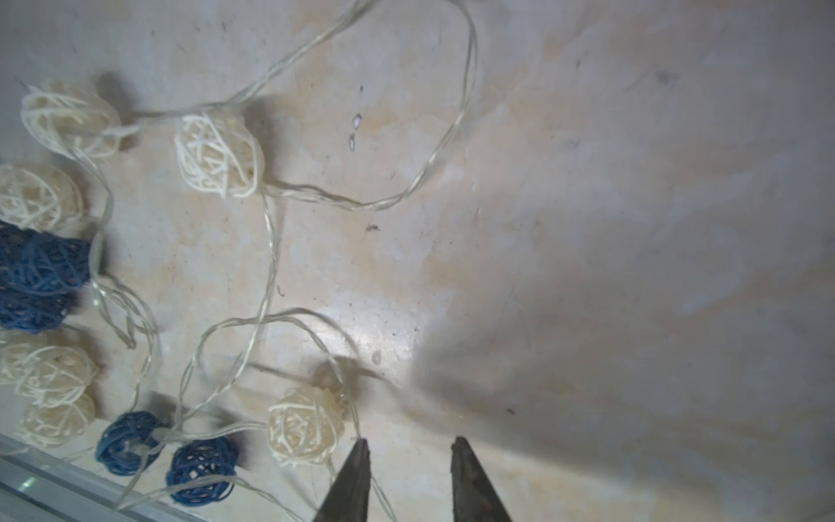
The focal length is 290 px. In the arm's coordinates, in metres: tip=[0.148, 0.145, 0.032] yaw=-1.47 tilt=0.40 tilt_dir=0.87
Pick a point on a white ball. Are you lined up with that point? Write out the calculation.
White ball: pixel (218, 149)
Where the gripper would land: (430, 402)
Error right in the picture ≈ -0.068 m
Error up in the picture ≈ 0.087 m
Picture right, in the arm's axes = (cos(yaw), sin(yaw)) = (cos(-1.47), sin(-1.47)) = (0.101, -0.995)
Picture up, in the arm's axes = (-sin(yaw), cos(yaw)) = (0.995, 0.101)
Move = error right × picture right + error up × picture up = -0.068 × (0.101, -0.995) + 0.087 × (0.995, 0.101) = (0.080, 0.076) m
Goal = tip + move = (0.148, 0.145) + (0.080, 0.076) = (0.228, 0.221) m
Distance to move = √(0.080² + 0.076²) = 0.110 m
Lined up (within 0.02 m)? 0.110 ≥ 0.02, so no
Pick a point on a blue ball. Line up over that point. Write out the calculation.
Blue ball: pixel (131, 428)
Where the gripper would land: (430, 402)
Error right in the picture ≈ -0.152 m
Error up in the picture ≈ -0.033 m
Picture right, in the arm's axes = (cos(yaw), sin(yaw)) = (cos(-1.47), sin(-1.47)) = (0.101, -0.995)
Picture up, in the arm's axes = (-sin(yaw), cos(yaw)) = (0.995, 0.101)
Move = error right × picture right + error up × picture up = -0.152 × (0.101, -0.995) + (-0.033) × (0.995, 0.101) = (-0.048, 0.148) m
Goal = tip + move = (0.148, 0.145) + (-0.048, 0.148) = (0.100, 0.293) m
Distance to move = √((-0.048)² + 0.148²) = 0.156 m
Lined up already (within 0.02 m)? 0.156 ≥ 0.02, so no
